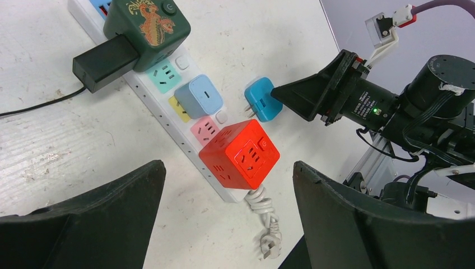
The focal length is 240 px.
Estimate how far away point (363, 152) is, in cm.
61.2
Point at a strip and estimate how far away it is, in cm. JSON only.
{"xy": [168, 120], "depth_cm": 28.1}
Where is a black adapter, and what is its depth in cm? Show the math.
Position in the image: (103, 62)
Opposite edges: (78, 78), (132, 45)
Span in pixels = sqrt((132 - 78)**2 + (78 - 45)**2) = 63 px
Physical span ~ 5.6 cm
Distance = focal length * physical span / span in pixels = 240 * 5.6 / 63 = 21.3 cm
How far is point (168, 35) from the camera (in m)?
0.225
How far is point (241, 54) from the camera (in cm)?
40.1
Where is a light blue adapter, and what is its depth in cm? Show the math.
Position in the image: (199, 97)
Opposite edges: (188, 82), (210, 115)
Span in pixels = sqrt((210 - 188)**2 + (115 - 82)**2) = 40 px
Physical span ~ 4.2 cm
Distance = focal length * physical span / span in pixels = 240 * 4.2 / 40 = 25.2 cm
